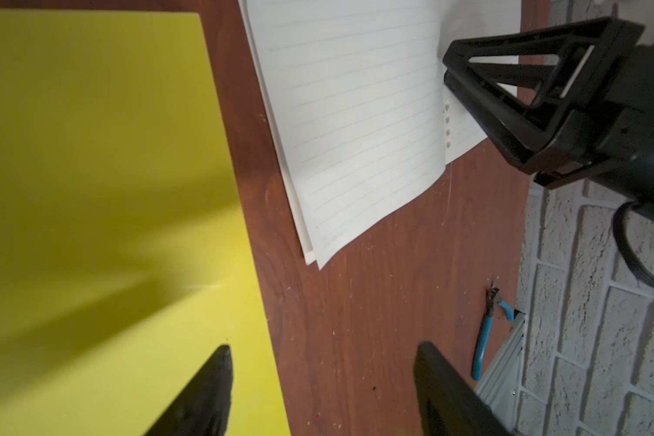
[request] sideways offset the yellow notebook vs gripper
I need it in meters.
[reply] left 0.078
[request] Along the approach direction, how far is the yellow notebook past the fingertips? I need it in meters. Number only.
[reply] 0.010
